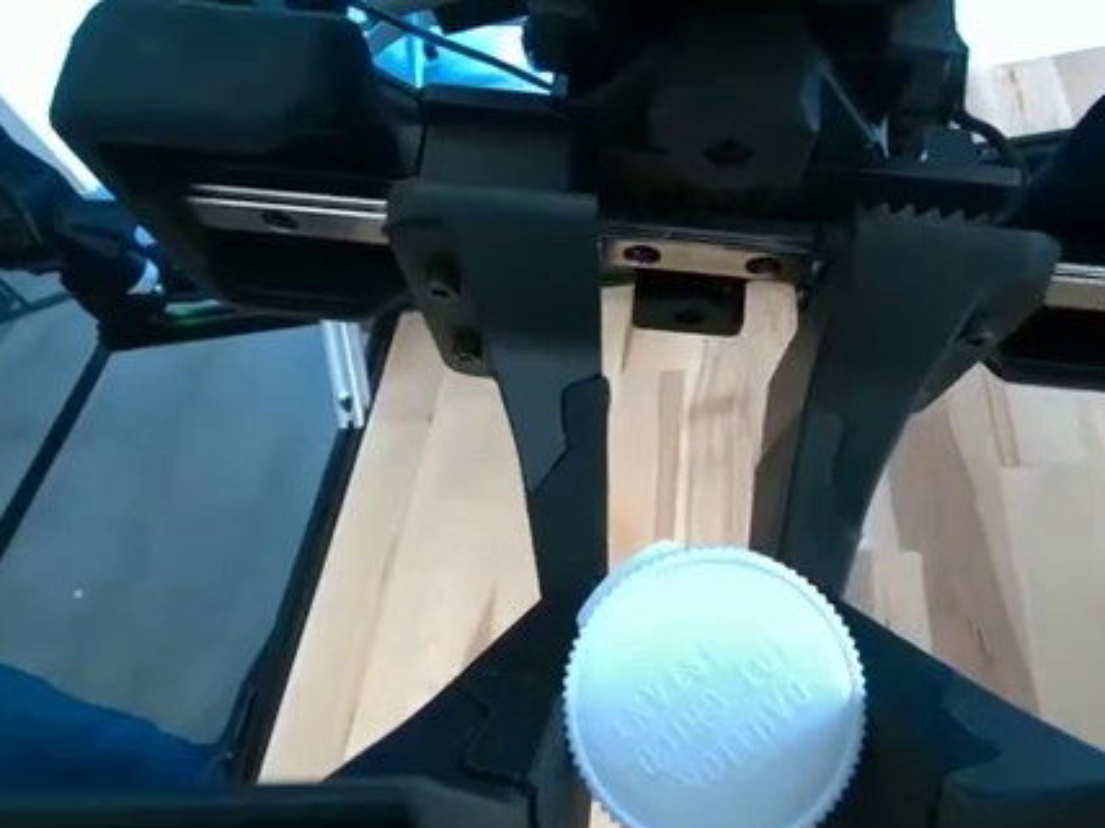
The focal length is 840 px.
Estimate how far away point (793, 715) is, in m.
0.07
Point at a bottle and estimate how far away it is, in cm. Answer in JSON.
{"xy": [667, 772], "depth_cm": 7.0}
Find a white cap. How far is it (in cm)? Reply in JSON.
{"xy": [713, 702], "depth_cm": 7.1}
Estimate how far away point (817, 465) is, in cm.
12.5
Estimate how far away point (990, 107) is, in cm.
60.6
